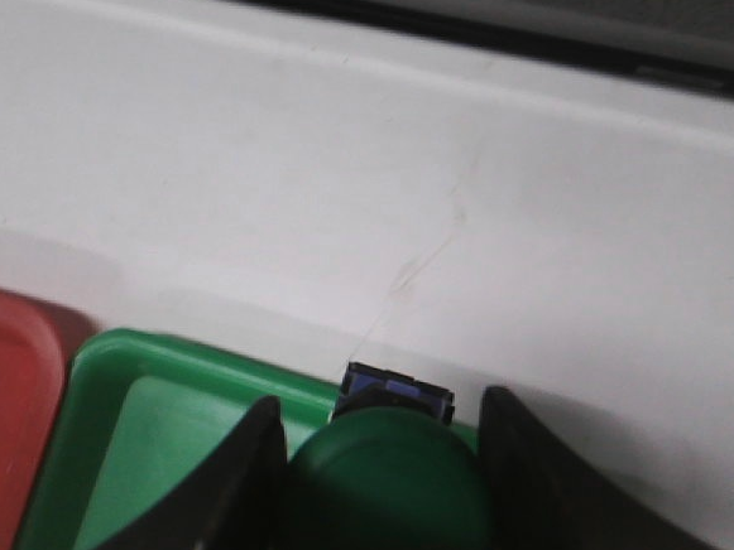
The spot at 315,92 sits 31.4 centimeters from the camera.
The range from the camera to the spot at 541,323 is 28.2 centimeters.
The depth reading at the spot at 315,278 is 29.8 centimeters.
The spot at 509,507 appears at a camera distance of 9.5 centimeters.
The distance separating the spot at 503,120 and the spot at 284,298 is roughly 13.6 centimeters.
